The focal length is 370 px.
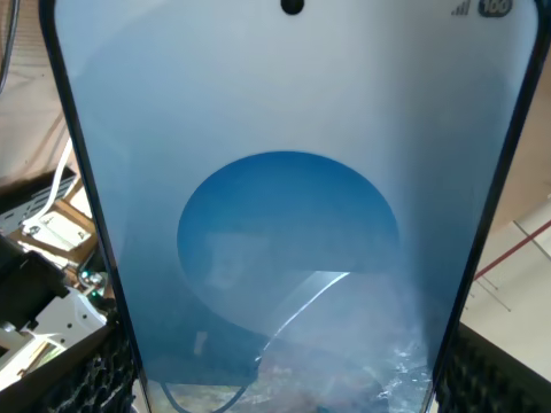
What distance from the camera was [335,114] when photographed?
2.50 inches

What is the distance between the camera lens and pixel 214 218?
73mm

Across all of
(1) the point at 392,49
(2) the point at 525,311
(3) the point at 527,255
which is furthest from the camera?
(3) the point at 527,255

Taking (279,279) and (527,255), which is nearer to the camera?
(279,279)

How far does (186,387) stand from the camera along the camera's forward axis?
9.2 cm

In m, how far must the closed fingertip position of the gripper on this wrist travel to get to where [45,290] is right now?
0.477

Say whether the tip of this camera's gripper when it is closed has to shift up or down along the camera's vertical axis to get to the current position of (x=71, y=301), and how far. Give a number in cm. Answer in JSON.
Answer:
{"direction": "down", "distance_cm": 8.5}

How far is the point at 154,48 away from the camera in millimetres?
61

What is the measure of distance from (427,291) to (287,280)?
30 millimetres

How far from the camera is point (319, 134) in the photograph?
6.5 cm

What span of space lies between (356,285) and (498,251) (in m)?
3.762

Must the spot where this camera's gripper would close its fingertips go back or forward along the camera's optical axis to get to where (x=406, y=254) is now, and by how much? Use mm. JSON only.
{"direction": "back", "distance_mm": 21}

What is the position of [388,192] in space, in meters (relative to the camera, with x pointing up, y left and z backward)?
(0.003, -0.021, -0.069)

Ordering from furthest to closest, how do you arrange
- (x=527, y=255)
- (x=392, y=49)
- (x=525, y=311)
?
1. (x=527, y=255)
2. (x=525, y=311)
3. (x=392, y=49)

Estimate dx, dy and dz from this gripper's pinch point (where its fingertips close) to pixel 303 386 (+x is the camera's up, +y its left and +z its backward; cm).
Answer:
(-1.0, -0.4, 0.5)

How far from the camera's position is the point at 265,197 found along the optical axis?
0.233 feet

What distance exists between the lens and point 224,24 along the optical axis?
60 mm

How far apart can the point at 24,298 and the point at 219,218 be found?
499 mm

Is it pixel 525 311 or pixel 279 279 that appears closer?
pixel 279 279

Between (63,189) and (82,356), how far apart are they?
2.135ft

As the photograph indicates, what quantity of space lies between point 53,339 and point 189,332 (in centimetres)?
46.7

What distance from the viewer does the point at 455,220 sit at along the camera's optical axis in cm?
7.0

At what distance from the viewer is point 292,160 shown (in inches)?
2.66

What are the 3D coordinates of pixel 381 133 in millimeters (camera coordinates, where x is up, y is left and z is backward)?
(13, -18, -64)

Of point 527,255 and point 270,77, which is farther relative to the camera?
point 527,255

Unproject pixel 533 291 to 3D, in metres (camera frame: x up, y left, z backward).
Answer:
(-0.691, -2.082, -2.915)

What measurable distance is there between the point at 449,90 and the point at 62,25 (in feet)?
0.207
